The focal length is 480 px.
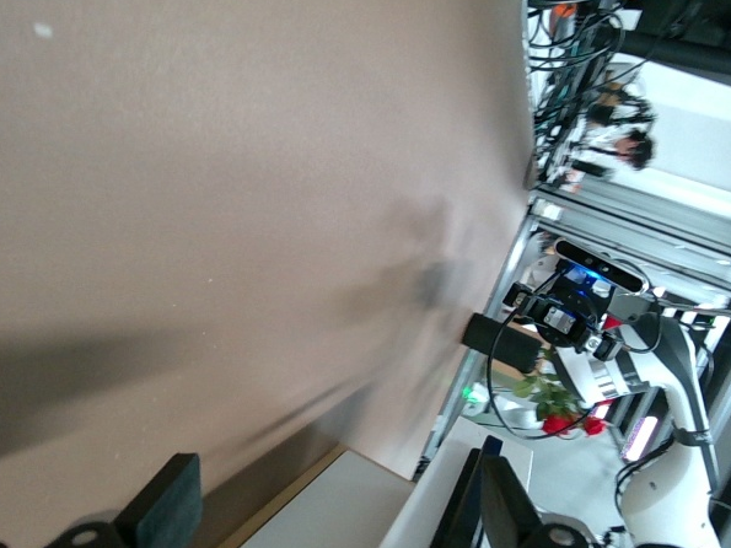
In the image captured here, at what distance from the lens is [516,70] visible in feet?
2.056

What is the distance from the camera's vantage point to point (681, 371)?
2.227 feet

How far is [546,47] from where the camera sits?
0.696m

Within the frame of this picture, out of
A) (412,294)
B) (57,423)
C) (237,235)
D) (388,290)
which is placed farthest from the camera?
(412,294)

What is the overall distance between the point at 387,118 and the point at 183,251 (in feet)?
0.601

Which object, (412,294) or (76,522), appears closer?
(76,522)

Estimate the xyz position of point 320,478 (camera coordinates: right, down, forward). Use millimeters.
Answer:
(-45, 205, 471)

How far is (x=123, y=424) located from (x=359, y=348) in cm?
29.2

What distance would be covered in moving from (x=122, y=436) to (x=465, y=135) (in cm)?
44.4

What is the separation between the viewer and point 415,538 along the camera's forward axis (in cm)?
33.7

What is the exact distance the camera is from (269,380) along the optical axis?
32.1 centimetres

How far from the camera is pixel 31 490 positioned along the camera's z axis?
0.172 metres

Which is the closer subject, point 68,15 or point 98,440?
point 68,15

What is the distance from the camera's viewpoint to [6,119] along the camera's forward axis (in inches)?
4.74

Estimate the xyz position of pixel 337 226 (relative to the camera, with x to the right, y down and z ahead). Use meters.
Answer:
(-0.019, -0.032, 0.321)

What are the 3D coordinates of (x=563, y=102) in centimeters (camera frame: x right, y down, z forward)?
(43.8, -37.9, 104.9)

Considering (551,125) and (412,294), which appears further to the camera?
(551,125)

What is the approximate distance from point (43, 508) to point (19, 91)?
0.500 feet

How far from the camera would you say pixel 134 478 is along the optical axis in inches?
8.89

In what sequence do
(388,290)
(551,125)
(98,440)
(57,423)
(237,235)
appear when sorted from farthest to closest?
(551,125) > (388,290) > (237,235) > (98,440) > (57,423)

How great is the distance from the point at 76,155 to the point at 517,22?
531mm

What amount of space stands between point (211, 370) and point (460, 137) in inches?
14.53

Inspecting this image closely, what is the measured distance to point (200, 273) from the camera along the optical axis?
0.694 ft
